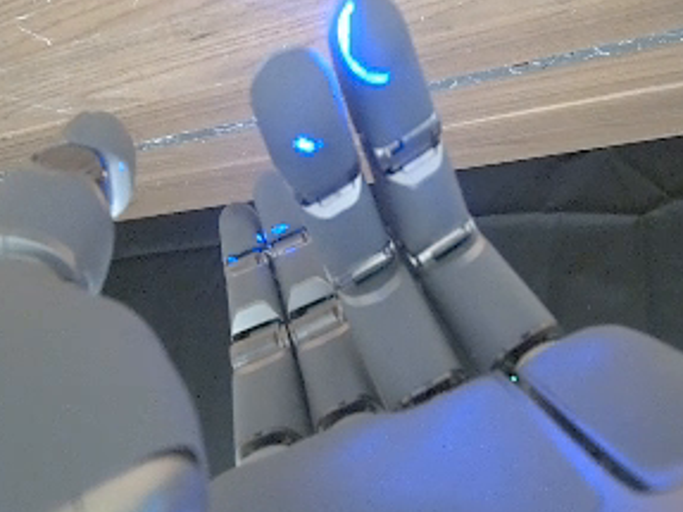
please estimate depth for the spot at pixel (541, 160)
Report lengths in m. 0.616 m
How far is the spot at pixel (148, 117) from me, looking through this camera in m? 0.409 m
I'm trying to tell which is farther from the camera, the spot at pixel (222, 389) or the spot at pixel (631, 96). the spot at pixel (222, 389)
Which is farther out, the spot at pixel (539, 51) or the spot at pixel (229, 134)? the spot at pixel (229, 134)
Give me the range from the camera to the spot at pixel (217, 241). Report lengths in m. 0.728 m
